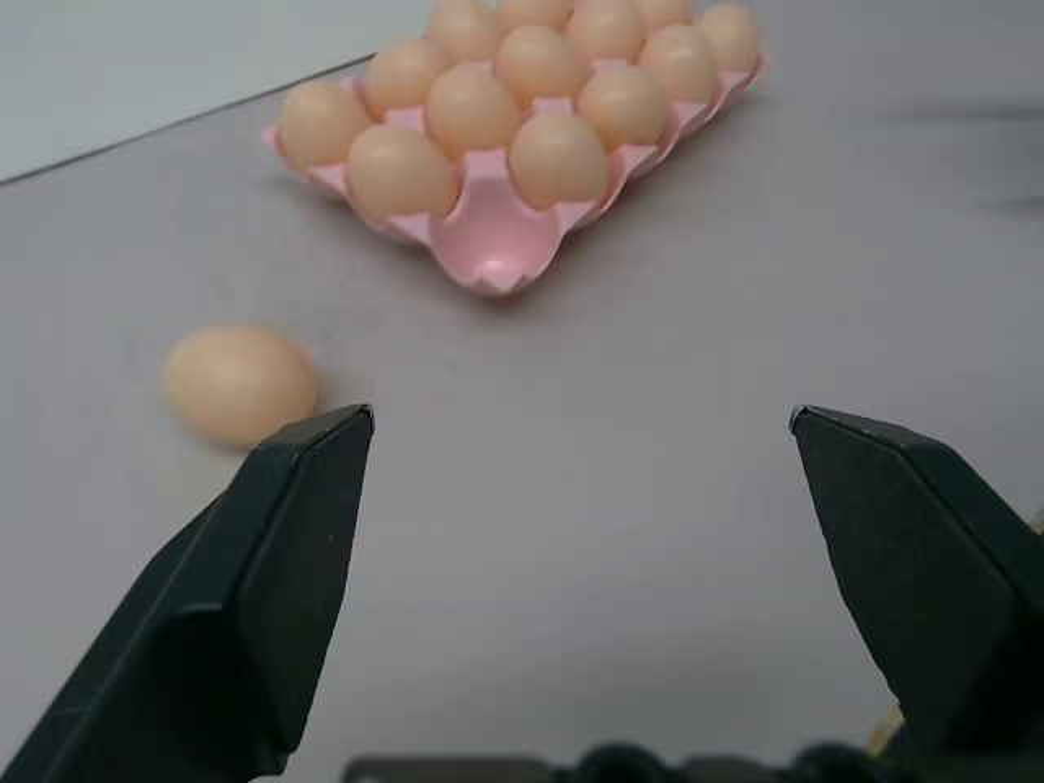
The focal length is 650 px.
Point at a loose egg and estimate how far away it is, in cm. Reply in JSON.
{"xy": [242, 384], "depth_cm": 19.0}
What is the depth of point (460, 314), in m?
0.250
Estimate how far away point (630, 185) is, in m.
0.305
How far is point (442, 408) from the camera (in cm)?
22.2
